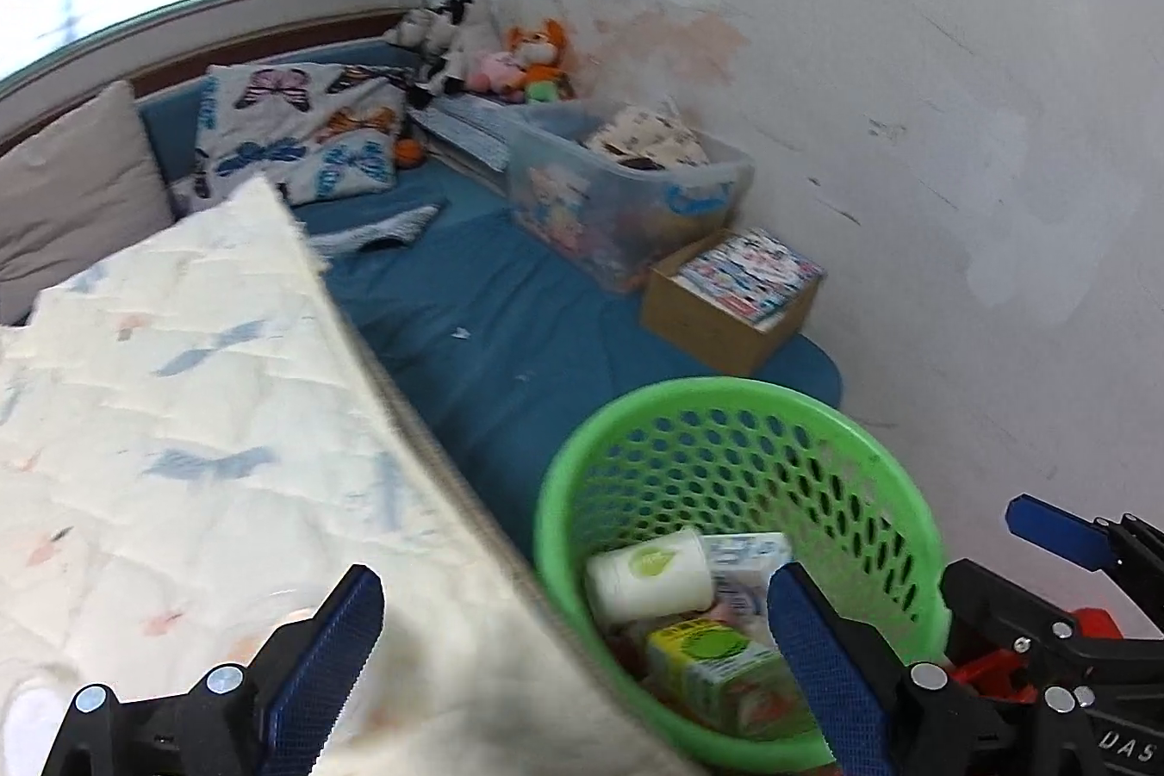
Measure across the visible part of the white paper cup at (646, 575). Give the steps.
Actual size ≈ 5.5 cm
Edges: (639, 543), (656, 617)
Size in pixels = sqrt((656 - 639)^2 + (617 - 543)^2) = 76 px
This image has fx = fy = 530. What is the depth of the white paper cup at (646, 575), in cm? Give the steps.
Depth = focal length * actual size / size in pixels = 530 * 5.5 / 76 = 38.4 cm
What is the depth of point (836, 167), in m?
0.722
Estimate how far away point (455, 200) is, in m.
1.136
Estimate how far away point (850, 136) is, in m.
0.673
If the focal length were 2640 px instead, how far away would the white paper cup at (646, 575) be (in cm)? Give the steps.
Depth = focal length * actual size / size in pixels = 2640 * 5.5 / 76 = 191.1 cm
